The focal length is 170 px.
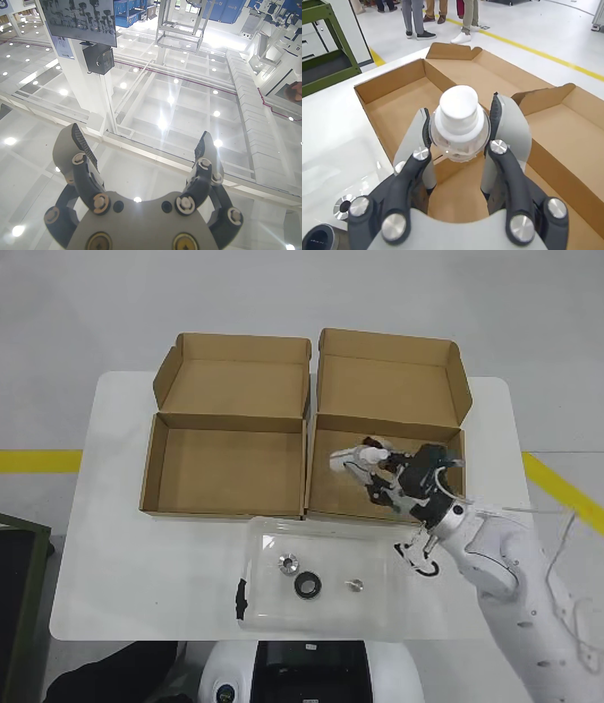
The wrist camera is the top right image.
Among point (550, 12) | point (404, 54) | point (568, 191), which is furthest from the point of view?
point (550, 12)

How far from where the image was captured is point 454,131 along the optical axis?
3.69 inches

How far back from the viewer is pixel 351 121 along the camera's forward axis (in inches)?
18.68

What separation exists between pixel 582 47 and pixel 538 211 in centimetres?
224.4

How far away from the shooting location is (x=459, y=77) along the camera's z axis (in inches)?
17.63

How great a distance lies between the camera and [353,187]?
356mm

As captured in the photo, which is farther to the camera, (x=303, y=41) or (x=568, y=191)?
(x=303, y=41)

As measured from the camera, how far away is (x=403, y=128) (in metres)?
0.432

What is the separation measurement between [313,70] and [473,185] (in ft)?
3.935

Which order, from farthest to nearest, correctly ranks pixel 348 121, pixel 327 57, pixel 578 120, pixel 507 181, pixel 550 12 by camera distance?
pixel 550 12, pixel 327 57, pixel 348 121, pixel 578 120, pixel 507 181

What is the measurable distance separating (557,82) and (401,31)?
2.197m

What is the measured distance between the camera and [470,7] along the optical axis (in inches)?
72.46

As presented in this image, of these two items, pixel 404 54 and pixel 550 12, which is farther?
pixel 550 12

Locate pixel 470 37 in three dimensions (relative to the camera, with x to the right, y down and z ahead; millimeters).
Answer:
(207, -1076, 2040)

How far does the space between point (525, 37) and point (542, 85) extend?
183.2 centimetres

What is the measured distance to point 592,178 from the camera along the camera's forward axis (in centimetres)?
24.7

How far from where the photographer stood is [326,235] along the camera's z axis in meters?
0.253

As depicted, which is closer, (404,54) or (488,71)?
(488,71)

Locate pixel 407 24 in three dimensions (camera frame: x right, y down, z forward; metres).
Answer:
(-0.588, -1.260, 2.086)

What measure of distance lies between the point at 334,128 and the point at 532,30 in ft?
7.790

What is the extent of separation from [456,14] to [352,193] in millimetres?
3074

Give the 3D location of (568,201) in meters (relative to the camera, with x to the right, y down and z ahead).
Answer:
(0.193, 0.131, 0.280)

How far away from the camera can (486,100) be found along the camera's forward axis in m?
0.368
